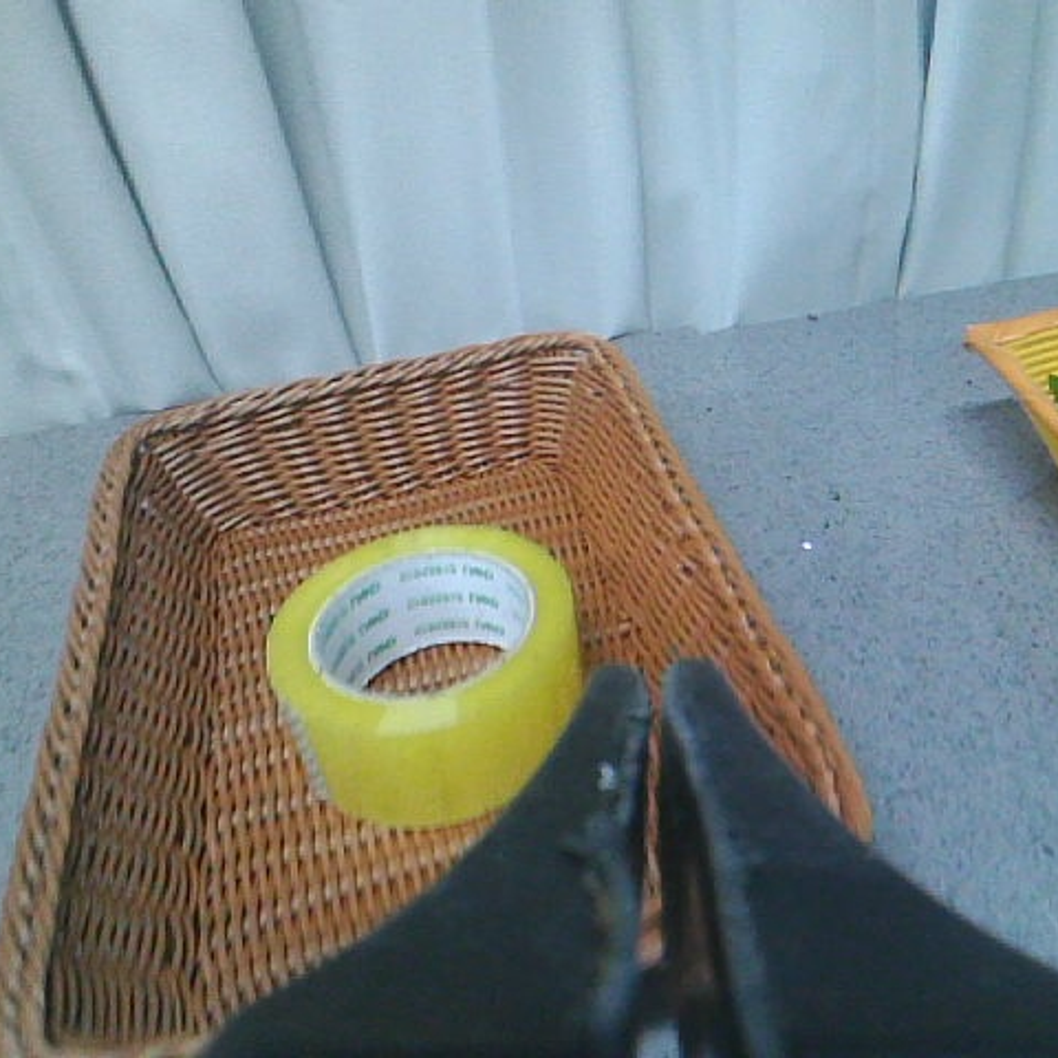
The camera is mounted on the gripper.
> On which side should I place a label so it sits over the brown basket at <186, 876>, right or left?
a: left b: right
a
> Mirror this picture across its vertical midline: is the brown basket at <186, 876> now right or left of centre?
a: left b: right
b
